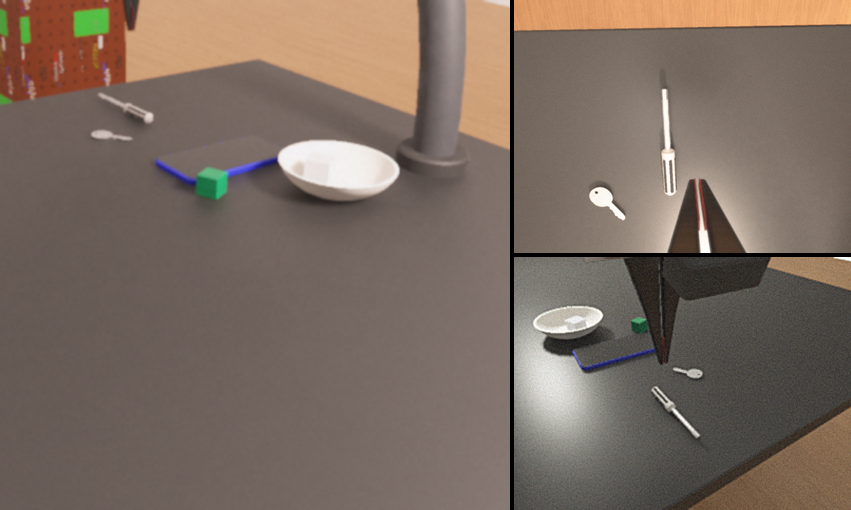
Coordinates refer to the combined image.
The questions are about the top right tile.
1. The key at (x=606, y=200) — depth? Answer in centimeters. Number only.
23.3
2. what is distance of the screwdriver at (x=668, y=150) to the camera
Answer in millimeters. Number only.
206
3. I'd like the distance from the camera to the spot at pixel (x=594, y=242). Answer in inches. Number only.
10.1
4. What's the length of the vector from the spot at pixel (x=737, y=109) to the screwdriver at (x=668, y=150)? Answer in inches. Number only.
3.2
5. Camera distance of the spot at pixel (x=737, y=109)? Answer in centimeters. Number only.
20.4
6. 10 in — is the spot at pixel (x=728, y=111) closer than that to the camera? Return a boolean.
True
